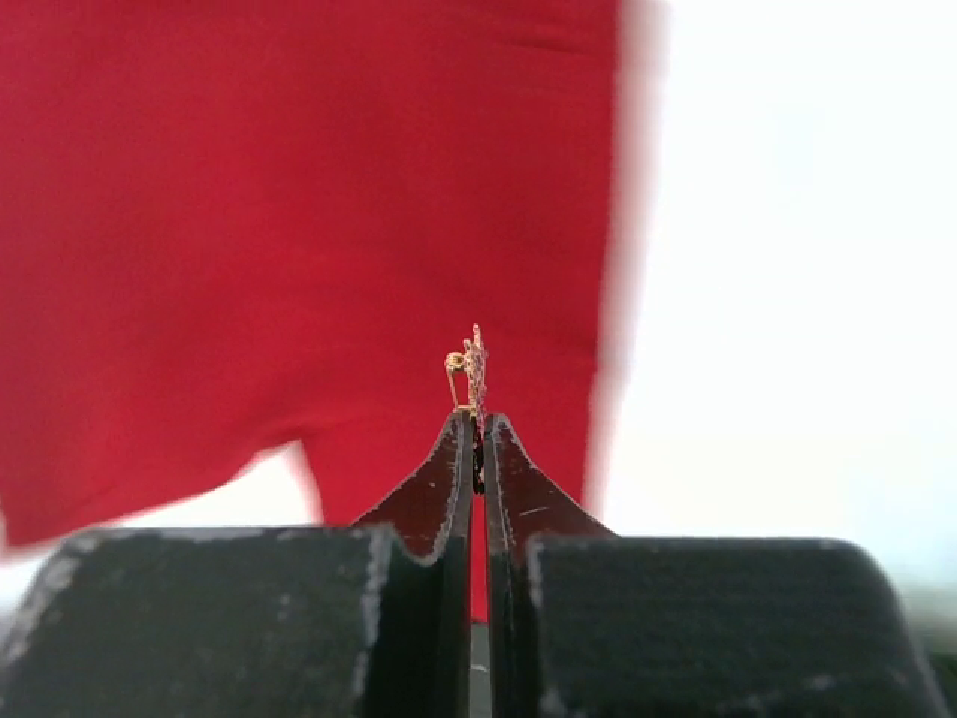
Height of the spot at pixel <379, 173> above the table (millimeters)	0
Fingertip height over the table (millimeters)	169
